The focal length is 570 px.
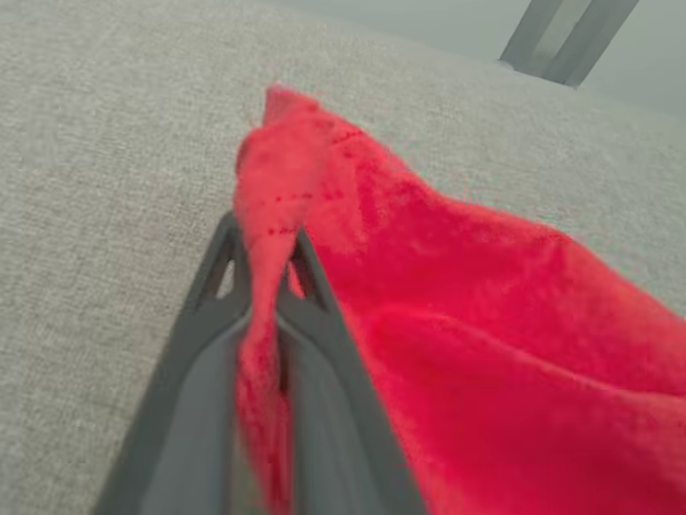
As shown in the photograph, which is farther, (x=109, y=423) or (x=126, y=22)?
(x=126, y=22)

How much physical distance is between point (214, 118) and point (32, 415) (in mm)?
129

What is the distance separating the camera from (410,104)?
0.267 meters

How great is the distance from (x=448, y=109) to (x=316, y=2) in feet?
1.260

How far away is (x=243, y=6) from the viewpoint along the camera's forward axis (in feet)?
0.969

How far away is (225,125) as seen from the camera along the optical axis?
0.212 m

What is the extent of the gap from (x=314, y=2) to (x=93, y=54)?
42.1 centimetres

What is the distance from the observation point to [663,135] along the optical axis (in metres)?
0.332

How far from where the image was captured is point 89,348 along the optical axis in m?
0.140

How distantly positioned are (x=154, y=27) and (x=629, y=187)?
230 mm

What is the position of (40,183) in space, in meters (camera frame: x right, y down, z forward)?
(-0.097, -0.024, 0.167)

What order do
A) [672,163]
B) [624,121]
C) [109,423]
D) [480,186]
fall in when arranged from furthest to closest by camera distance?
1. [624,121]
2. [672,163]
3. [480,186]
4. [109,423]

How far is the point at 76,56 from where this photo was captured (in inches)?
8.50

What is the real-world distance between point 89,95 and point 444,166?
0.146m

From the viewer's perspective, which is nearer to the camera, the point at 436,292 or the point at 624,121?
the point at 436,292

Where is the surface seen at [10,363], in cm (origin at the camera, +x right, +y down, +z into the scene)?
(-8.2, 2.7, 13.1)

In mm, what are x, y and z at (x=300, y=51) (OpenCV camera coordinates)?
(-20, -105, 274)

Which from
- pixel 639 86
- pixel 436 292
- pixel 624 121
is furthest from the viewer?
pixel 639 86

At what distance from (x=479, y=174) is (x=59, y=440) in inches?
7.24

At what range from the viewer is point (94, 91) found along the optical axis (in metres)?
0.204

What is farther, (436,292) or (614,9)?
(614,9)

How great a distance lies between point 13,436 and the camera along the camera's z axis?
0.400 ft

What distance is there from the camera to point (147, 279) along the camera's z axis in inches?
6.21
